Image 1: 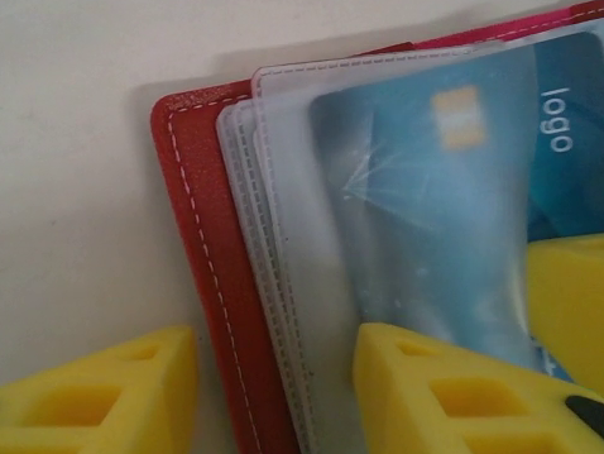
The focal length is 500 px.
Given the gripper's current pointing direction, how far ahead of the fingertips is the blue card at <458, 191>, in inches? 0.7 in.
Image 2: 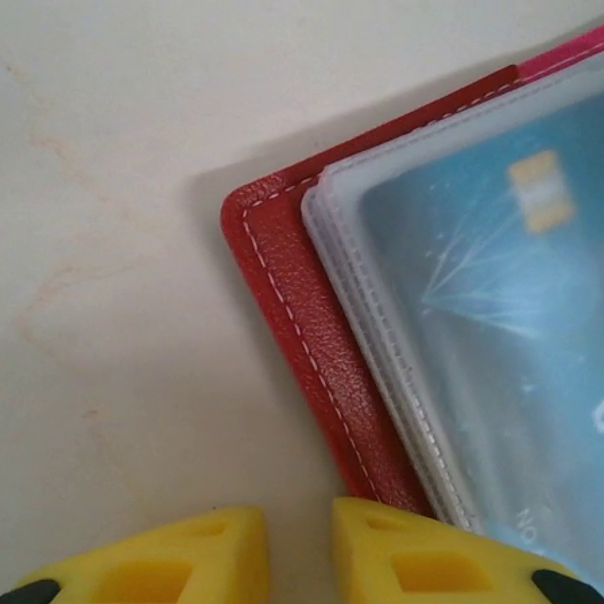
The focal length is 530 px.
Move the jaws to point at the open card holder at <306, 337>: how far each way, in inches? Right 0.1 in; up 1.4 in.
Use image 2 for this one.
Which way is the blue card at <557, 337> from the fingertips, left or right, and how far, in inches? Right 1.5 in.
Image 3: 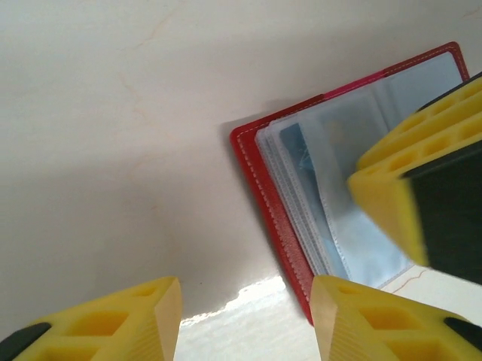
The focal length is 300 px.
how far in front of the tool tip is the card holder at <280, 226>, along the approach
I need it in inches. 2.0 in.
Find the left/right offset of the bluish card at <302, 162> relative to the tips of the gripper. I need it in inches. Right 1.1 in.
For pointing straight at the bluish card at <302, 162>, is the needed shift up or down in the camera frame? Up.
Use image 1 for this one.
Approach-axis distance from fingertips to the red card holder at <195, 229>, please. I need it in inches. 0.3 in.
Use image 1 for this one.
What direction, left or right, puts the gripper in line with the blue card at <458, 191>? Right.
